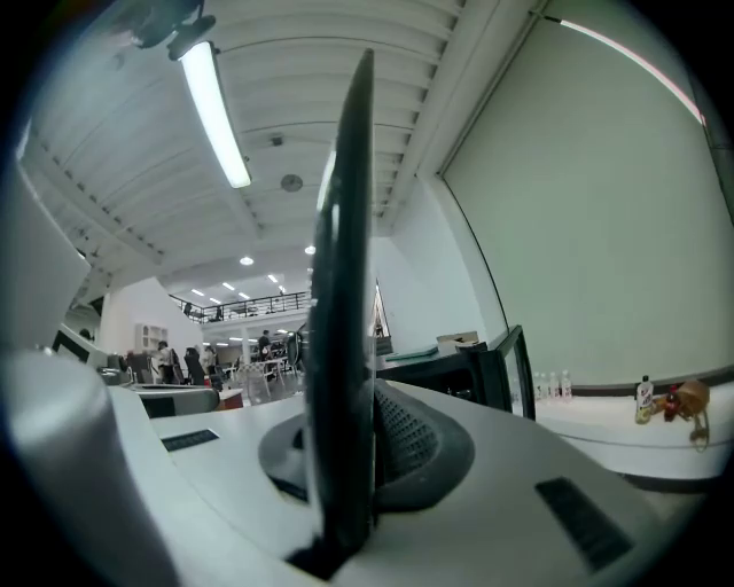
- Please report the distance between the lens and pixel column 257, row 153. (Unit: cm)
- Approx. 132.8cm
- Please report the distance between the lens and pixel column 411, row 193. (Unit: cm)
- Approx. 208.1cm
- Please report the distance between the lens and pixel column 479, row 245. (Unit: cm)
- Approx. 144.0cm
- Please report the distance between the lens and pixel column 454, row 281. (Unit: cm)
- Approx. 153.7cm
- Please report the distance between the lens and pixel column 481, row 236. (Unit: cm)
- Approx. 140.3cm
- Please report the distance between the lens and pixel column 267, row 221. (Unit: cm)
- Approx. 230.8cm
